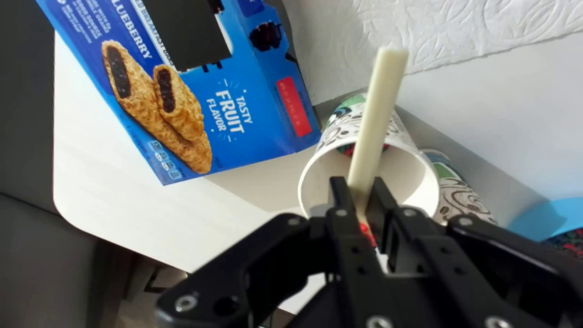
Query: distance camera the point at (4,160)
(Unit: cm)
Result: Roughly 75.0 cm.
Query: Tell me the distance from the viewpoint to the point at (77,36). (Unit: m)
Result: It's 0.256 m away.
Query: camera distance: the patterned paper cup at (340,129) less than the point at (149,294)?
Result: yes
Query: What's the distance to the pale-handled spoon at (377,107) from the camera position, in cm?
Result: Estimated at 13.5 cm.
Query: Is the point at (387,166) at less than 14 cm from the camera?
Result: no
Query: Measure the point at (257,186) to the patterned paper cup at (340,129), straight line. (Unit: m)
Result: Roughly 0.168 m.
